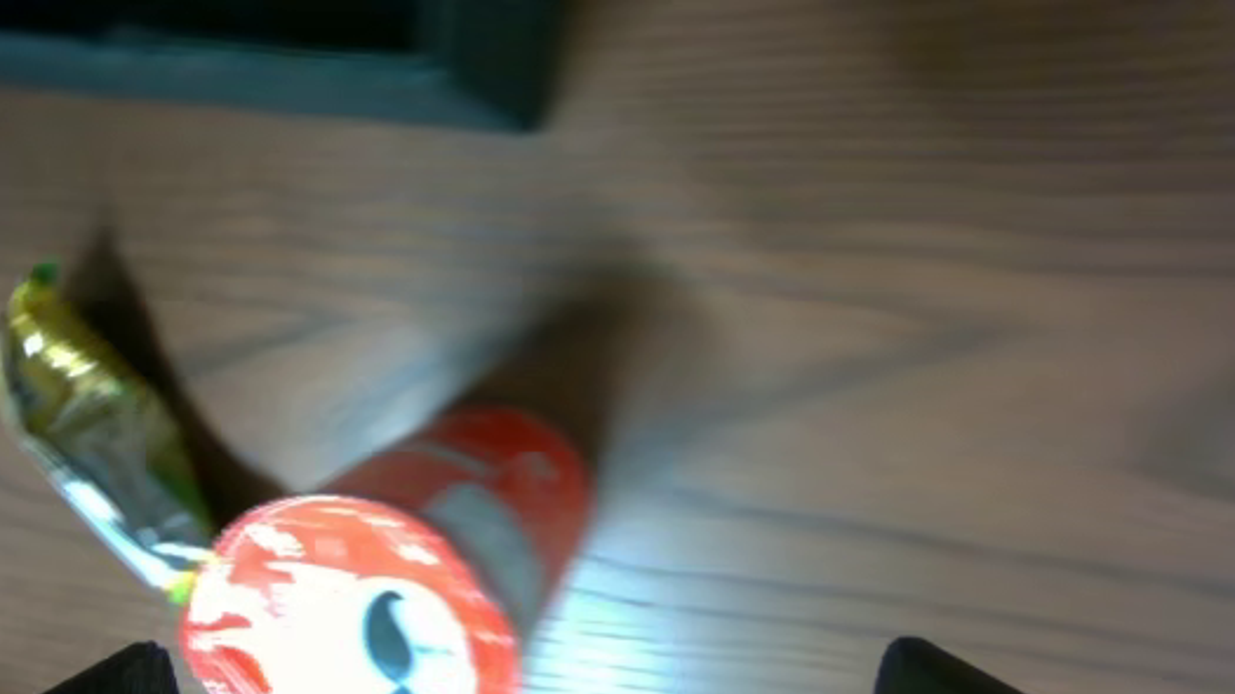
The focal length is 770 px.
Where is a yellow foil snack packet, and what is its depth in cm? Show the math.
Location: (85, 415)
Opposite edges: (52, 481), (156, 396)
Apparent span = √((156 − 52)² + (481 − 396)²) = 134 px
Actual span ≈ 4.2 cm
Distance from the camera = focal length × actual span / apparent span = 770 × 4.2 / 134 = 24.1 cm
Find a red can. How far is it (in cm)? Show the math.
Location: (377, 584)
Opposite edges: (225, 533), (523, 643)
Apparent span = √((523 − 225)² + (643 − 533)²) = 318 px
Actual span ≈ 6.5 cm
Distance from the camera = focal length × actual span / apparent span = 770 × 6.5 / 318 = 15.7 cm
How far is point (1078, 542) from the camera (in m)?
0.206
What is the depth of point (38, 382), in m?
0.237
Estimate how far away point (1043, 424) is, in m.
0.202
